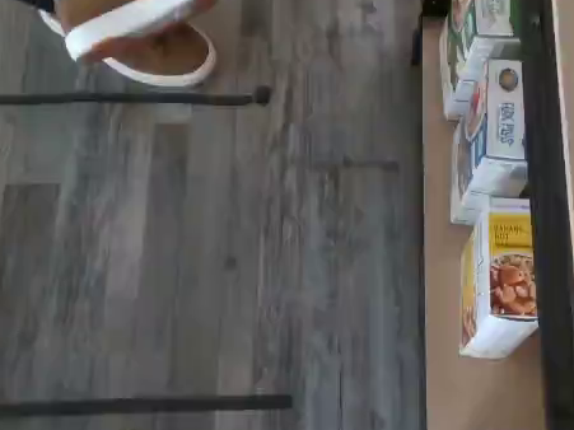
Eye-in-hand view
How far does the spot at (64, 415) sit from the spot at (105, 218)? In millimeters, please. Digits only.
273
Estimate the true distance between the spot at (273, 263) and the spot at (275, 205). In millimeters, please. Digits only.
86
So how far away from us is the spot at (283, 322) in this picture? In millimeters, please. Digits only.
1032
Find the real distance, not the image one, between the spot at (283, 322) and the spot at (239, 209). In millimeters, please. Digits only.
176
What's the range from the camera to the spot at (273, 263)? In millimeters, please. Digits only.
1061
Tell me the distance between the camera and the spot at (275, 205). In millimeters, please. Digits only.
1089
